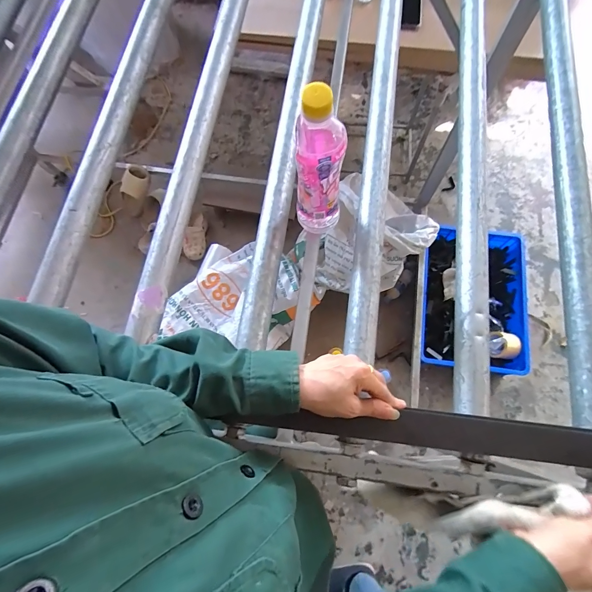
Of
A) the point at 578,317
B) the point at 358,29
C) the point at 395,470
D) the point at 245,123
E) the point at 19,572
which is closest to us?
the point at 19,572

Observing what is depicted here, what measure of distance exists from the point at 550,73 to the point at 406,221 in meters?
0.634

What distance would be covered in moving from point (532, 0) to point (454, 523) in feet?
3.370

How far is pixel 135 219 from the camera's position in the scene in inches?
66.72

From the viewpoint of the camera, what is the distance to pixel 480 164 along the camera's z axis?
479 millimetres

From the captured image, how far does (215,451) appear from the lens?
10.06 inches

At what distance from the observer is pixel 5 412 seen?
16.2 cm

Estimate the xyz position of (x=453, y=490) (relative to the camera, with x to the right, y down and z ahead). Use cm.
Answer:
(18.5, 22.7, 34.1)

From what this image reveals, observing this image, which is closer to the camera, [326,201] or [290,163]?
[326,201]

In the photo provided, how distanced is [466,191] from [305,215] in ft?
0.811

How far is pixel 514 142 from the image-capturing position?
1.701 metres

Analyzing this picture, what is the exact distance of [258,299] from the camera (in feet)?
1.411

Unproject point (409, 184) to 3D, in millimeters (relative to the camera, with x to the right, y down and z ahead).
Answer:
(597, -577, 1639)

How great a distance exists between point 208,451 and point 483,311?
1.215 feet

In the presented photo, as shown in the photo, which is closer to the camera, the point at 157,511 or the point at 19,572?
the point at 19,572

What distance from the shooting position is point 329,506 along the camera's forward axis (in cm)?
116.6

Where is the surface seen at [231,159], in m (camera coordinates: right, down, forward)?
(-0.333, -0.712, 1.714)

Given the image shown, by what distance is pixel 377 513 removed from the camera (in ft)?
3.830

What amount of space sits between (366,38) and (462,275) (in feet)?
3.207

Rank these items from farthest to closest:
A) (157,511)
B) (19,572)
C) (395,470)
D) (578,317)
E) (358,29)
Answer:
(358,29), (578,317), (395,470), (157,511), (19,572)

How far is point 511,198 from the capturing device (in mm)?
1587

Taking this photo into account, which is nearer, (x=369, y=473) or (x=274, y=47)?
(x=369, y=473)

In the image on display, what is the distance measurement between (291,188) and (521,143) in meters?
1.858
